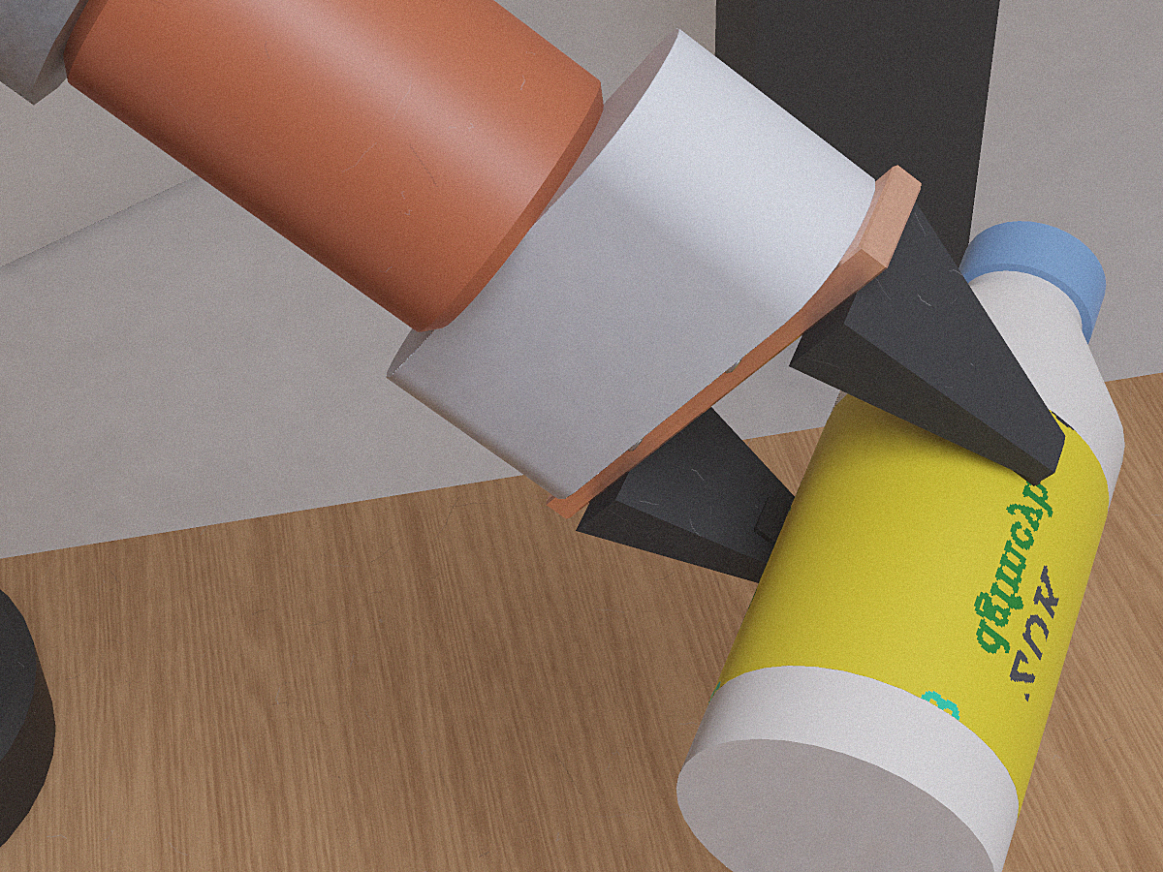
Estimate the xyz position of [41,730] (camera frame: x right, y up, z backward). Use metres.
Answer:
(-0.152, -0.083, -0.572)

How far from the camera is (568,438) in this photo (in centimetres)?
37.9

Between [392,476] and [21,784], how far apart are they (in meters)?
1.142

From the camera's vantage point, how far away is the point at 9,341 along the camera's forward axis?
1.845 metres

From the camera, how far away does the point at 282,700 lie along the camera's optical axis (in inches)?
23.65

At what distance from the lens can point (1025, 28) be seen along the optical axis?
218.7 centimetres

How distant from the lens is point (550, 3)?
88.63 inches

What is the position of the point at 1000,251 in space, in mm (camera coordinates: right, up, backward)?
(85, 37, -412)

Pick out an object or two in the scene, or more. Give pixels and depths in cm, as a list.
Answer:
- bottle (916, 613): 33.8 cm

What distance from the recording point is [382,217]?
1.110 ft

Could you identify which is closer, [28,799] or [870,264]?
[870,264]

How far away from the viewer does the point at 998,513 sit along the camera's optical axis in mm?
353

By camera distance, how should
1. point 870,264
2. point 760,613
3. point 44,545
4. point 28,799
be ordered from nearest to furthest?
1. point 870,264
2. point 760,613
3. point 28,799
4. point 44,545

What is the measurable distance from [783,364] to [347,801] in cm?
125.5

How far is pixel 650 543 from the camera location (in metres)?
0.398

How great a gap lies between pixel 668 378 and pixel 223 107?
0.291 feet

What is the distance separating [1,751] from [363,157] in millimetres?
279

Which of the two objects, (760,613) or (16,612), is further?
(16,612)
